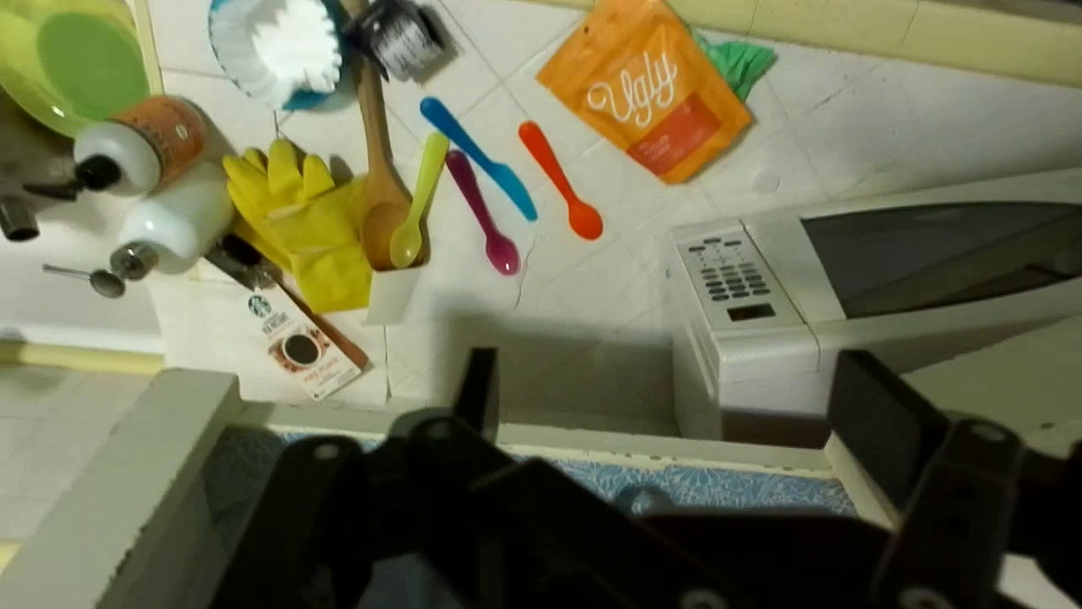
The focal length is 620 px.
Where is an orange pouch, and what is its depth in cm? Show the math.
Location: (651, 101)
Edges: (608, 140), (694, 39)
Apparent size = sqrt((694 - 608)**2 + (140 - 39)**2) = 133 px
Actual size ~ 12.6 cm
Depth = focal length * actual size / apparent size = 620 * 12.6 / 133 = 58.7 cm
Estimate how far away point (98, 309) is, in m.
0.792
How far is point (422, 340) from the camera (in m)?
0.798
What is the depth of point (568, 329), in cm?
79.7
